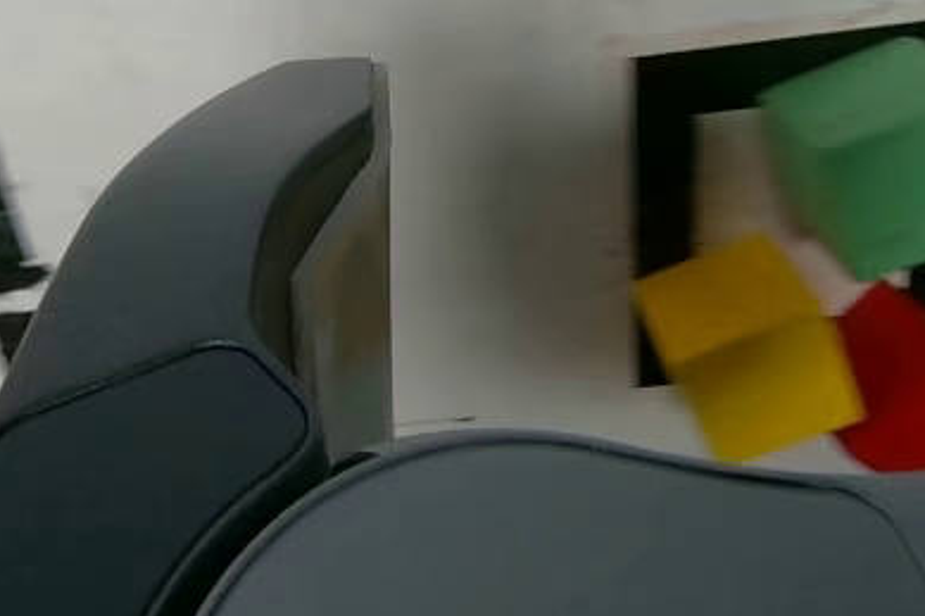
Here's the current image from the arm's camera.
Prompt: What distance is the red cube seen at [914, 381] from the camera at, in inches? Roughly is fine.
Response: 9 inches

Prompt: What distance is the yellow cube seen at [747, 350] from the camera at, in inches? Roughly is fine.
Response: 9 inches

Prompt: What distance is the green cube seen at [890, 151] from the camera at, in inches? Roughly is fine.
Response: 8 inches

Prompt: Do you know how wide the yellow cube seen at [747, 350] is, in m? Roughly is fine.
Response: 0.04 meters

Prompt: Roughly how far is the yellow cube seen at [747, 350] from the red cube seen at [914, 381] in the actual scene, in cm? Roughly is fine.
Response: 5 centimeters

